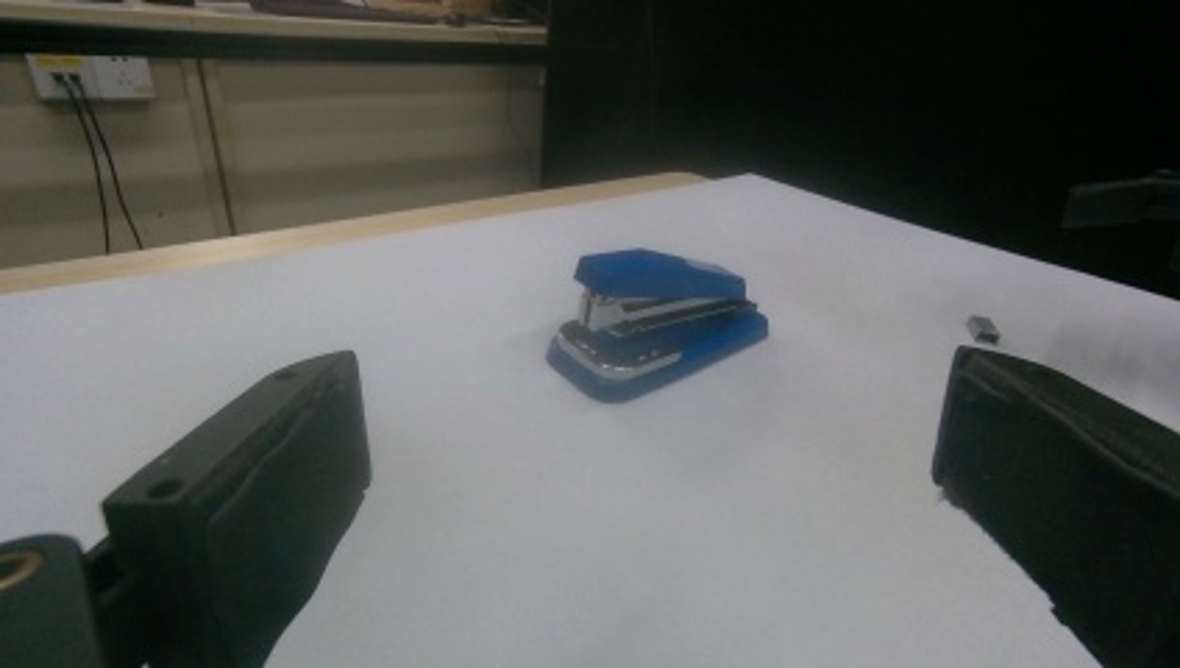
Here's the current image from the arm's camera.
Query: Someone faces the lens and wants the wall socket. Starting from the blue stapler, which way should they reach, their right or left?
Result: Right
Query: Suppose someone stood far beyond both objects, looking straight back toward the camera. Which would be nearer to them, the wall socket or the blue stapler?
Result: The wall socket
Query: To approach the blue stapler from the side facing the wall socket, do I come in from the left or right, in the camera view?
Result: Left
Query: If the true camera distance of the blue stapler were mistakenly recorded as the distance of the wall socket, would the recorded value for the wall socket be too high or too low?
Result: Too low
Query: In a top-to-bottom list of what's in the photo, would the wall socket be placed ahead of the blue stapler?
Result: Yes
